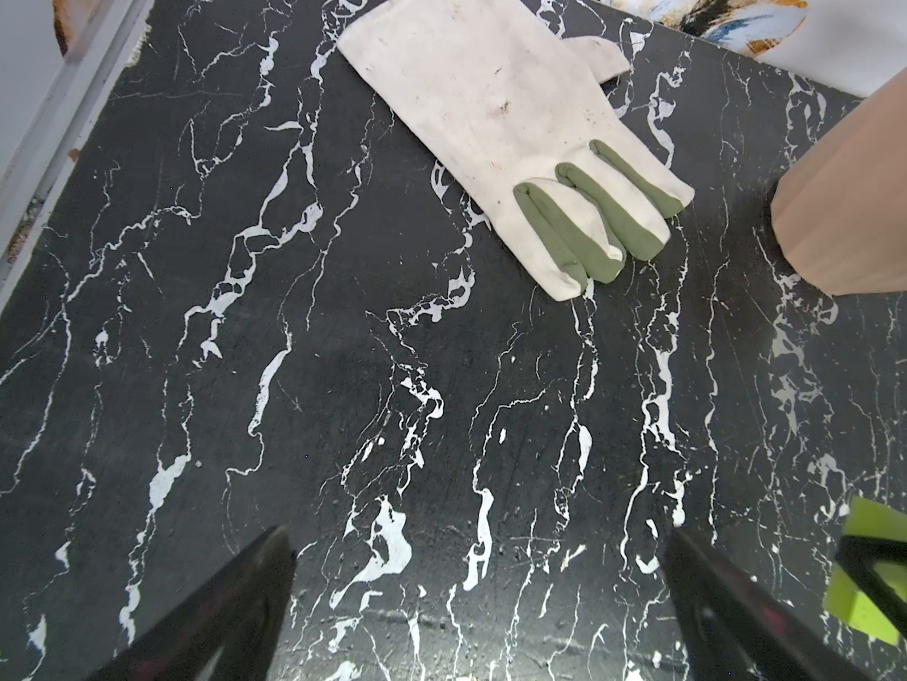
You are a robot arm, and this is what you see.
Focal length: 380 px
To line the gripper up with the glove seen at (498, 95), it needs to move 1 cm right.
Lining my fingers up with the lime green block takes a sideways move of 20 cm right.
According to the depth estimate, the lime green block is 20 cm from the camera.
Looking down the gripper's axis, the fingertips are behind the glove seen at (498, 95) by 26 cm.
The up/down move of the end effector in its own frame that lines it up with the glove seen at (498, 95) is 11 cm up.
